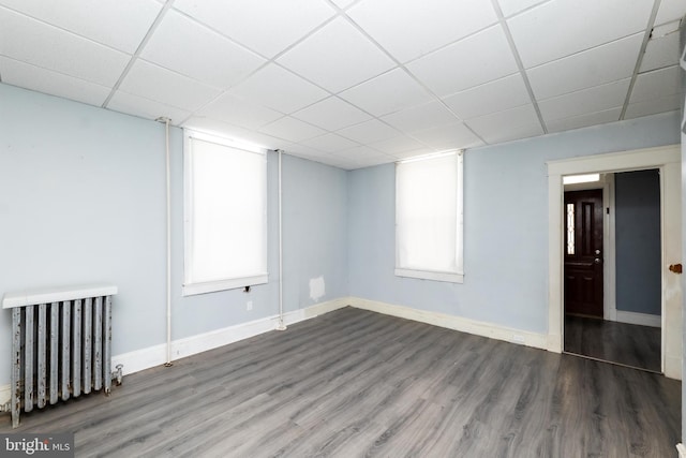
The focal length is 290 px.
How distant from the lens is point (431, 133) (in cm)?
348

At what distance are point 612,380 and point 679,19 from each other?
2943mm

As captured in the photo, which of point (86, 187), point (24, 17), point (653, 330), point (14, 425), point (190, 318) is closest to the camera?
point (24, 17)

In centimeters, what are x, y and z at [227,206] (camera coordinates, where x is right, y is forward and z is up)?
(-148, 372, 29)

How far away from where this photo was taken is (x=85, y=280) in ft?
8.70

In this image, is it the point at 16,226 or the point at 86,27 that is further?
the point at 16,226

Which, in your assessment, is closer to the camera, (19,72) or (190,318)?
(19,72)

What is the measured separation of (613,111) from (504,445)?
10.4 ft

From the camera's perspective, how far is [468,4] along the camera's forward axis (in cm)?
153

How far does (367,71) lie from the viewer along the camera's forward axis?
215 cm

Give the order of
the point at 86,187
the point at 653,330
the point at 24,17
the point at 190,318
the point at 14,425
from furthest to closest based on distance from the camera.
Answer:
the point at 653,330, the point at 190,318, the point at 86,187, the point at 14,425, the point at 24,17

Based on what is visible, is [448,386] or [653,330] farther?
[653,330]

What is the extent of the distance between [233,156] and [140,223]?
53.1 inches

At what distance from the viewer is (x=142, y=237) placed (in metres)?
3.01

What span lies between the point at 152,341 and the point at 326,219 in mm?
3003

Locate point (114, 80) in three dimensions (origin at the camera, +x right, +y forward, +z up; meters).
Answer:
(-1.80, 2.27, 1.16)

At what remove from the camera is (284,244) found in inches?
174

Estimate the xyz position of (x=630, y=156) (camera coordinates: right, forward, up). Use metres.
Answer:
(3.02, 3.03, 0.77)

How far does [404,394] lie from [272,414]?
1.13m

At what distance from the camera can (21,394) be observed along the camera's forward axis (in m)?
2.22

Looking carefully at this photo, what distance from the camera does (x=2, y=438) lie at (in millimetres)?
1980

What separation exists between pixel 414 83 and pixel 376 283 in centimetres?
354

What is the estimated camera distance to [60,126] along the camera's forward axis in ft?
8.35
